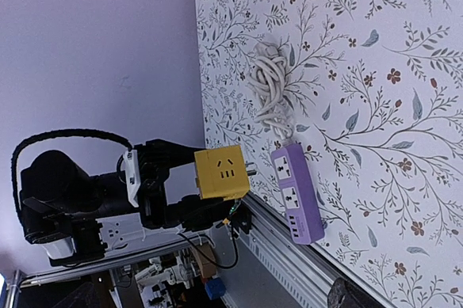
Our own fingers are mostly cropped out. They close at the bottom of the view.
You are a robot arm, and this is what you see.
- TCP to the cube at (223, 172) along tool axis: 22 cm
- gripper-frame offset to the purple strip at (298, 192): right: 13 cm; down: 12 cm; forward: 27 cm
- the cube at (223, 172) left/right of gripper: right
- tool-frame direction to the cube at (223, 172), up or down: down
